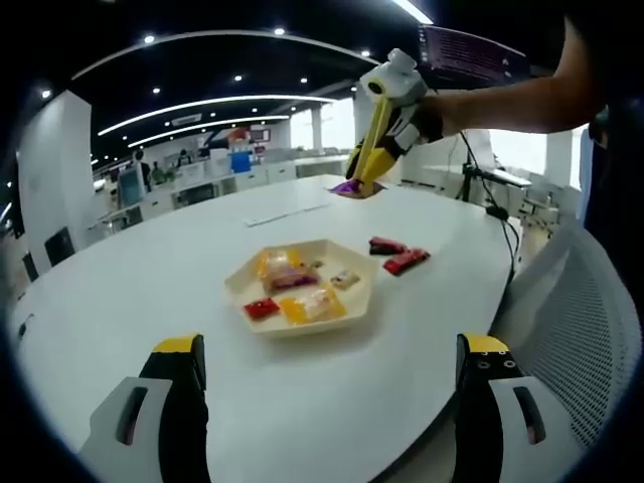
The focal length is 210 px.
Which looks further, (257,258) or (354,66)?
(354,66)

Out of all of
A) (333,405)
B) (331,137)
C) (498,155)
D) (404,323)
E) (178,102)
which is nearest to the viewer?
(333,405)

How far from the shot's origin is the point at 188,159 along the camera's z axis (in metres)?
4.549

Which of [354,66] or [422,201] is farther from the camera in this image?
[354,66]

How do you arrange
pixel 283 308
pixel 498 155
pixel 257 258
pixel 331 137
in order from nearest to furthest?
pixel 283 308
pixel 257 258
pixel 498 155
pixel 331 137

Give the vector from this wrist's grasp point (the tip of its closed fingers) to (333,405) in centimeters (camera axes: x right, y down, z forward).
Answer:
(0.6, 9.2, 2.8)

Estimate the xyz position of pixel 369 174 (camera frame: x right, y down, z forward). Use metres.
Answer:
(0.048, -0.085, 0.241)

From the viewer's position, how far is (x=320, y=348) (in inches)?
8.45

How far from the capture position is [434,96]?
0.729ft

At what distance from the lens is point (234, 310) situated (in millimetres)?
270

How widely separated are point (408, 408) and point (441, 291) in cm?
19.1

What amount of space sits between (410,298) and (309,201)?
57.0 cm

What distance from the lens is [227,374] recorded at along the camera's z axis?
17.6cm

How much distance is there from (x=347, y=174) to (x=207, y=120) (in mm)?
6986

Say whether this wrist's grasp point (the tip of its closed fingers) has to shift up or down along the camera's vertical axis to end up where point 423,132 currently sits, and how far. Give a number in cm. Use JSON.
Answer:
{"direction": "up", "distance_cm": 20.4}

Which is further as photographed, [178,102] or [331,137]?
[331,137]

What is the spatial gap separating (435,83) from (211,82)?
15.851 feet

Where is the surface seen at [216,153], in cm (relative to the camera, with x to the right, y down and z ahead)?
(-134.3, -110.4, 211.0)

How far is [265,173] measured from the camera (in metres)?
2.420

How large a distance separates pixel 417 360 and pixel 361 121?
15.651ft

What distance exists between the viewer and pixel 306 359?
0.660ft

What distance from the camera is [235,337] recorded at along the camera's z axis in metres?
0.225

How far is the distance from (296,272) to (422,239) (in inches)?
11.59

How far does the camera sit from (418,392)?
0.153 meters

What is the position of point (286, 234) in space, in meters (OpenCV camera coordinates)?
(-0.104, -0.027, 0.503)

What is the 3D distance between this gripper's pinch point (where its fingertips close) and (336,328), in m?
0.110

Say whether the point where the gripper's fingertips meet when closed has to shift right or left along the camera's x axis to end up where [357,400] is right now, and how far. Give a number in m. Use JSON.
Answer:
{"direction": "right", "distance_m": 0.028}
